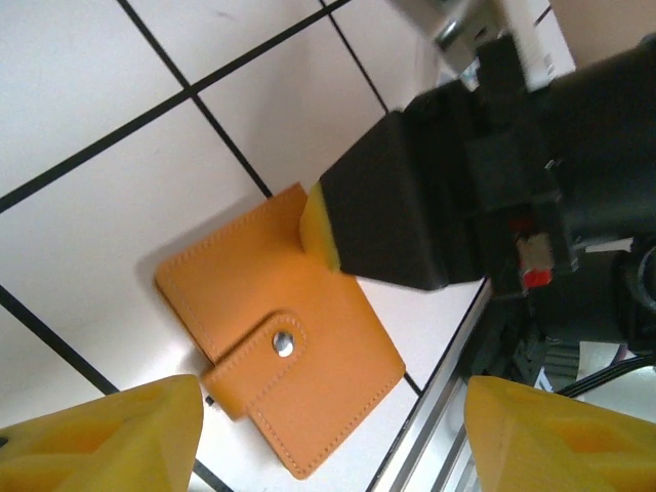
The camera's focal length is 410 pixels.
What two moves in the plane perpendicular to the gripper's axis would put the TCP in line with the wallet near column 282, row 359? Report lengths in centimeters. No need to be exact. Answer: 2 left / 5 down
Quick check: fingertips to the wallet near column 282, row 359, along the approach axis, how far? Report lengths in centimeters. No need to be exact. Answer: 6
